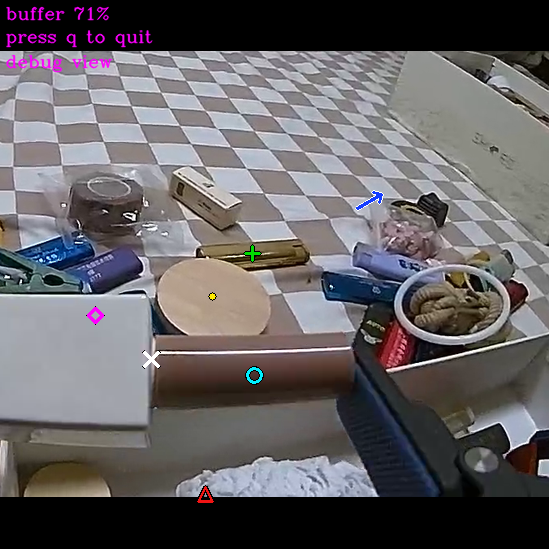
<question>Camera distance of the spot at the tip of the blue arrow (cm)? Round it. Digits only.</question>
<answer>48</answer>
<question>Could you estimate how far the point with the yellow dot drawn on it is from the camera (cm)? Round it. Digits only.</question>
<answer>29</answer>
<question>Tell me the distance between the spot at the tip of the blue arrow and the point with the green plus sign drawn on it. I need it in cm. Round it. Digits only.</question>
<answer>20</answer>
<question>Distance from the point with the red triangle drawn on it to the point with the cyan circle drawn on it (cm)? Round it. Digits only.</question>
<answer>9</answer>
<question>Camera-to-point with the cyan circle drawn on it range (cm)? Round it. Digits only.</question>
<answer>11</answer>
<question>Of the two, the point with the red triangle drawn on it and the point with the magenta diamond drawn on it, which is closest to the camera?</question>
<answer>point with the magenta diamond drawn on it</answer>
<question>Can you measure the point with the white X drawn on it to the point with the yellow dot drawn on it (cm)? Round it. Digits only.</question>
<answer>19</answer>
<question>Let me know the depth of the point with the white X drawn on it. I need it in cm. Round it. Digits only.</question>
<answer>10</answer>
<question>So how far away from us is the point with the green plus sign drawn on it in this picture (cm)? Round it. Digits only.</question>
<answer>33</answer>
